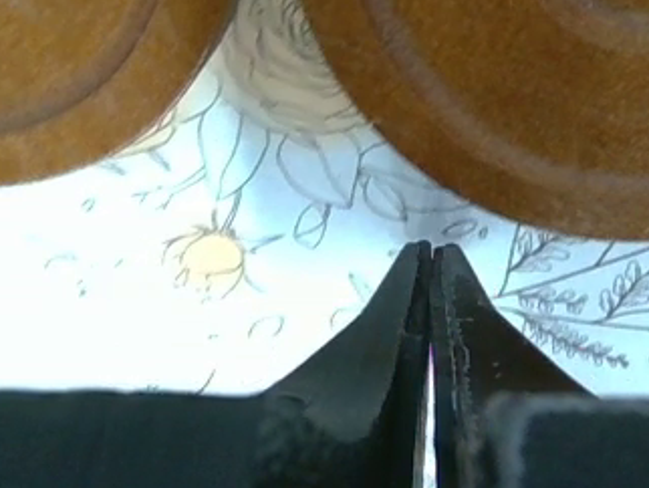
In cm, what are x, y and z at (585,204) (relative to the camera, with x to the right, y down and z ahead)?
(4.4, -0.6, 12.9)

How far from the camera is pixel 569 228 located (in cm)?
13.2

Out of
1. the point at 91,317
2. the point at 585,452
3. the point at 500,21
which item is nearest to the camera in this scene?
the point at 585,452

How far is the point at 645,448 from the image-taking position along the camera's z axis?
3.2 cm

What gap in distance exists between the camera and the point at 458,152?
127 mm

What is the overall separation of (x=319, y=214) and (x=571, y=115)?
5.3 centimetres

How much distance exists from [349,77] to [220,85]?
0.029 metres

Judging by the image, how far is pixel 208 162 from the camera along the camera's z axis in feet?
0.492

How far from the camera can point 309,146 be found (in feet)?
0.475

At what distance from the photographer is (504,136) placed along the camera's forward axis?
125 mm

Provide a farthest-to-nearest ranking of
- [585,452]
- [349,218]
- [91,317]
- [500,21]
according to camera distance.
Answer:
[91,317] → [349,218] → [500,21] → [585,452]

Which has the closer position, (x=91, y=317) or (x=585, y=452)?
(x=585, y=452)

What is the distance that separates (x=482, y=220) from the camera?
14.8cm

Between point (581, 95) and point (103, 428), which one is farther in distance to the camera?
point (581, 95)

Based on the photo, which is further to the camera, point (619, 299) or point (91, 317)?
point (91, 317)

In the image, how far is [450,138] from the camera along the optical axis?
0.415 feet

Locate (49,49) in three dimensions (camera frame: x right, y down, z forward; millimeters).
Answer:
(-44, -32, 131)

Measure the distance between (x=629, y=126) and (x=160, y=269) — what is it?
9.7cm

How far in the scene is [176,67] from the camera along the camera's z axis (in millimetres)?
127

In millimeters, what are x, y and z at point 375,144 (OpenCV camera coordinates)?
(9, -18, 142)

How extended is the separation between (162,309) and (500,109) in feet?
0.284

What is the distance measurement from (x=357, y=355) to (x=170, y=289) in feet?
0.279

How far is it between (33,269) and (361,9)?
0.308ft
